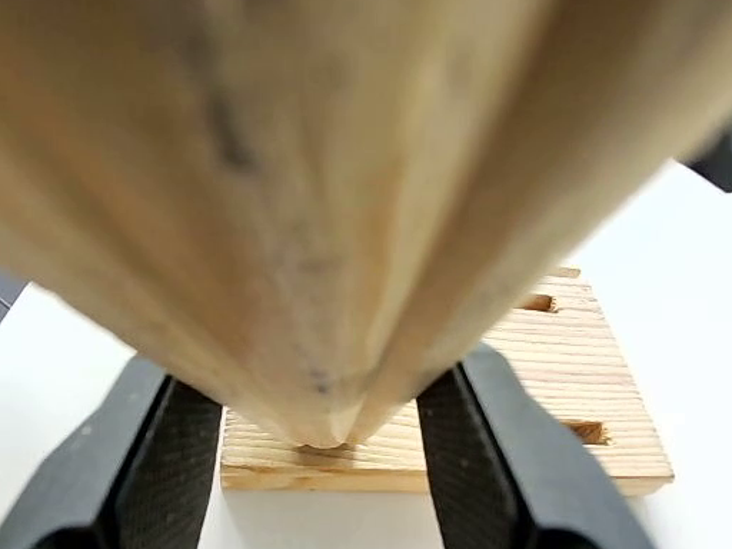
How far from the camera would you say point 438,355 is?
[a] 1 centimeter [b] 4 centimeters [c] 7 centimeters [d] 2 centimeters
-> c
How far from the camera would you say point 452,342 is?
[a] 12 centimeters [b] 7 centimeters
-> b
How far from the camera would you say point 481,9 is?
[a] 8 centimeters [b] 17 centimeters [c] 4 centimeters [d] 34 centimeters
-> c
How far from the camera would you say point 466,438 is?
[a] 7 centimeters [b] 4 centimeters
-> a
